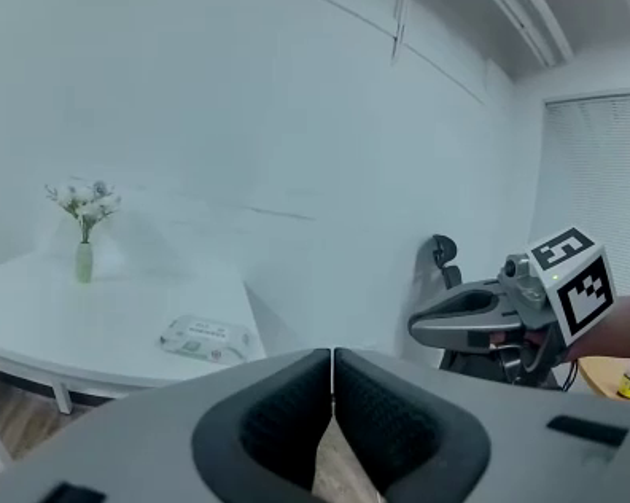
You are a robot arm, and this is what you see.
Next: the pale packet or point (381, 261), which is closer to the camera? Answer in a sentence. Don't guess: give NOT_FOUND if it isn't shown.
Looking at the pale packet and point (381, 261), the camera sits closer to the pale packet.
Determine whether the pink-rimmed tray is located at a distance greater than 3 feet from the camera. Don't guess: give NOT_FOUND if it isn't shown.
NOT_FOUND
